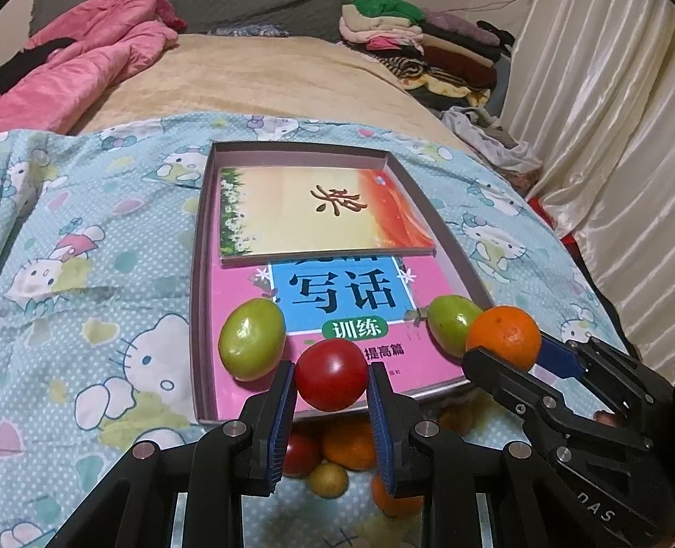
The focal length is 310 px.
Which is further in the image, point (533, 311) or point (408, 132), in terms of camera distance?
point (408, 132)

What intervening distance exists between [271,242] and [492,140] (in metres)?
1.33

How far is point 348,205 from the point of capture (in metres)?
0.31

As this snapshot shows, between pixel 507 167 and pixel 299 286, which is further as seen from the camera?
pixel 507 167

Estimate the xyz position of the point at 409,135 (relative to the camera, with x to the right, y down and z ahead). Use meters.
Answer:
(0.140, -0.269, 0.541)

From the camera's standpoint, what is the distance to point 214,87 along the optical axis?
529 mm

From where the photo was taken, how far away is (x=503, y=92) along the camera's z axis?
54.05 inches

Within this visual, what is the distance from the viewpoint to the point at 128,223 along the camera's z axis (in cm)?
23.2

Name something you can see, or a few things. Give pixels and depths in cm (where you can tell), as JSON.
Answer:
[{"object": "red tomato", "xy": [331, 374], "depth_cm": 10.4}, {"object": "shallow box", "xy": [200, 299], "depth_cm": 19.9}, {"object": "blue cartoon-print blanket", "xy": [66, 299]}, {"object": "small yellowish fruit", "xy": [328, 479], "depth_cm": 14.7}]

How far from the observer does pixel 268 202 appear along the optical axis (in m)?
0.28

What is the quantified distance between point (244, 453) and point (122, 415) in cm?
12.5

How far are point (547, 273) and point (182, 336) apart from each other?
407 millimetres

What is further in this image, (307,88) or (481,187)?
(307,88)

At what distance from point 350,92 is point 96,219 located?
2.128 feet

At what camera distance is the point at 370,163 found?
0.38 metres

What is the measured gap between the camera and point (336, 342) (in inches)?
4.49

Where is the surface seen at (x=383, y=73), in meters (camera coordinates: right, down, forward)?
(0.153, -0.677, 0.868)

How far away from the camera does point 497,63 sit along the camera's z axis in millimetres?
1325
